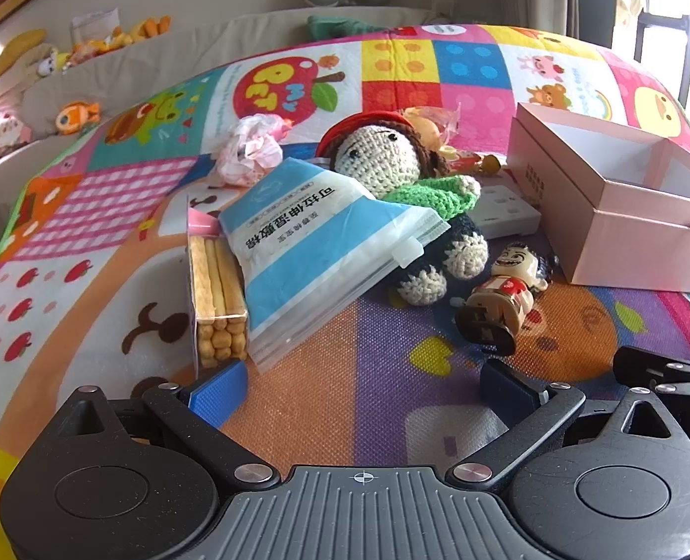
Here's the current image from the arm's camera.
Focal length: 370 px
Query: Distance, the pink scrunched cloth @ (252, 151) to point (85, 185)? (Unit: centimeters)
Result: 28.8 centimeters.
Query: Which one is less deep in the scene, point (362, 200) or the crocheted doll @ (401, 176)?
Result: Point (362, 200).
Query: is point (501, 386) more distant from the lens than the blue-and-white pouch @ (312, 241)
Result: No.
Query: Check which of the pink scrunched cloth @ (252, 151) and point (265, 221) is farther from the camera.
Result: The pink scrunched cloth @ (252, 151).
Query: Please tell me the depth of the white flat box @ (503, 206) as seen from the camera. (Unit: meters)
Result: 0.232 meters.
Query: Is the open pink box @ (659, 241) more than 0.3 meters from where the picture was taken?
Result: No.
